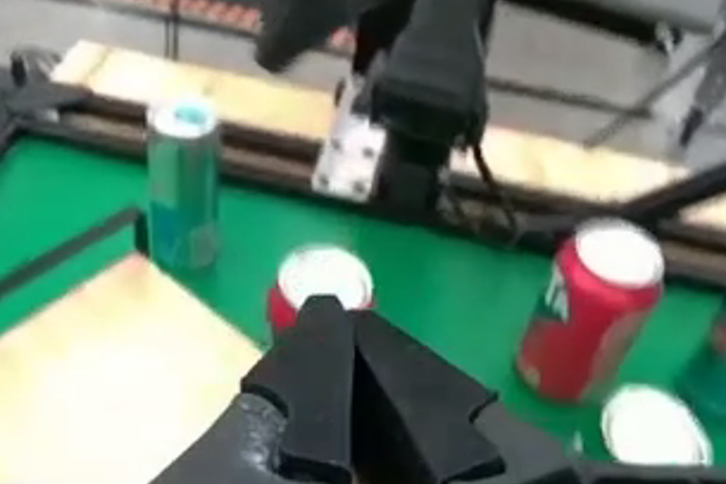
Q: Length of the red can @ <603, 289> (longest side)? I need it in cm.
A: 13.1
